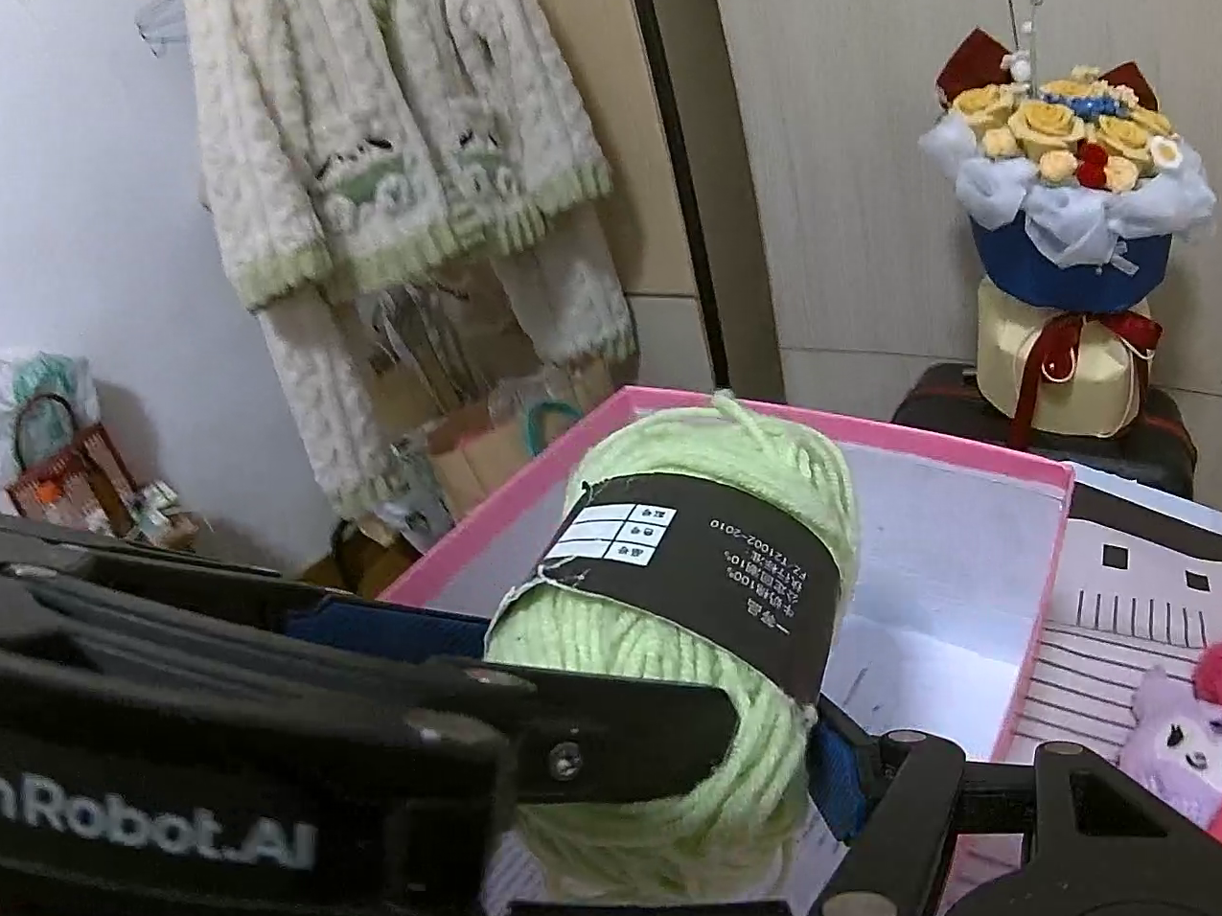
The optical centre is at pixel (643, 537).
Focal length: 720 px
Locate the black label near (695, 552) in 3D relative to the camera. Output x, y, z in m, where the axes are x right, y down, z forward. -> (0.008, 0.001, 0.125)
